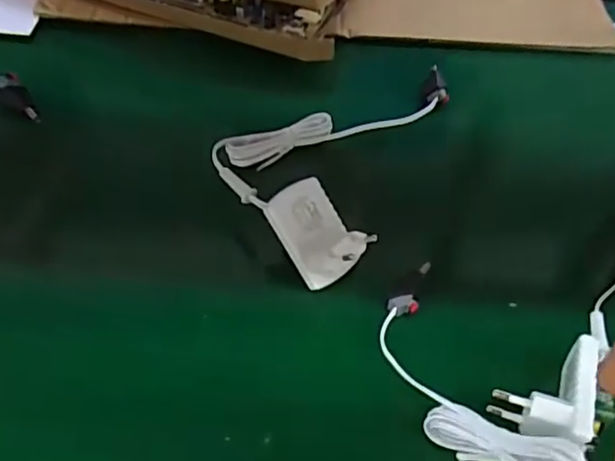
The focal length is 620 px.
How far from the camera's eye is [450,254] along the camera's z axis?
1.057 meters

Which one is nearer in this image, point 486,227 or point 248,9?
point 248,9

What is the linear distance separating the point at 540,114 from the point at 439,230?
0.834ft

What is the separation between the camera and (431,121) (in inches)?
42.00

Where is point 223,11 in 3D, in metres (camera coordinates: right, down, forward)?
(-0.066, -0.173, 0.493)

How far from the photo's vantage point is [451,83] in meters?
1.035

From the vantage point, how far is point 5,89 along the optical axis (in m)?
0.448

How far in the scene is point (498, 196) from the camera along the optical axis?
3.303 ft

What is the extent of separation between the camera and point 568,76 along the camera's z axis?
2.986ft

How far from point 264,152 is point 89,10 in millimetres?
215

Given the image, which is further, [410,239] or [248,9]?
[410,239]

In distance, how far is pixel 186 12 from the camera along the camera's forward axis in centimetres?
49.2

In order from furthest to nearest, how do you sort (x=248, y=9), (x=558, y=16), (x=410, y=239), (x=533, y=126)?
(x=410, y=239) > (x=533, y=126) > (x=558, y=16) > (x=248, y=9)

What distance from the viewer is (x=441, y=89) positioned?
468mm

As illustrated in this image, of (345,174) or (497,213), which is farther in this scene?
(345,174)

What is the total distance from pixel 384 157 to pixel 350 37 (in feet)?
1.968

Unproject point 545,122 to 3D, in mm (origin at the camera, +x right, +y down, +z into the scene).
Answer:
(368, -167, 946)

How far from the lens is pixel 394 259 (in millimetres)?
1109

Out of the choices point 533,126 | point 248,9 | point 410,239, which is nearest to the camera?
point 248,9

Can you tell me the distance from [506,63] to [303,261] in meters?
0.747

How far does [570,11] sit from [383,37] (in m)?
0.184

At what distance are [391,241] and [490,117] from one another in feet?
0.892

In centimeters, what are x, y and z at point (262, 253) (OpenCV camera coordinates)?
(-3.1, 1.6, 42.5)
